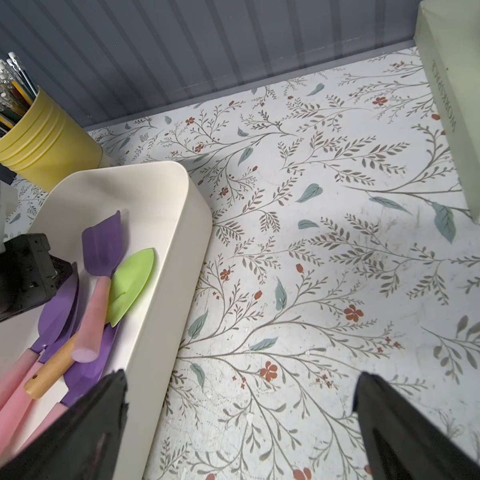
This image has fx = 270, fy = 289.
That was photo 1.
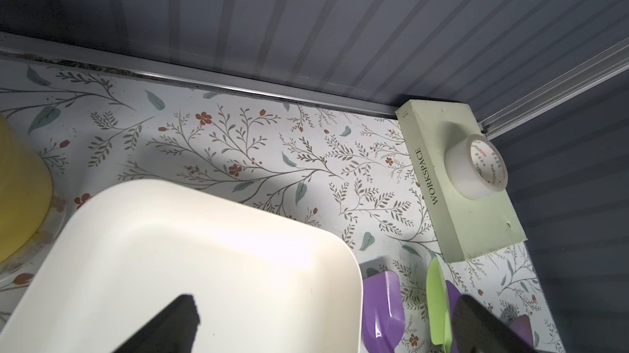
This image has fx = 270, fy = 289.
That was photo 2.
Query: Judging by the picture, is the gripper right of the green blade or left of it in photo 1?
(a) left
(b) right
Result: (b) right
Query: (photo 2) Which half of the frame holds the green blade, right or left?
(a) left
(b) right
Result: (b) right
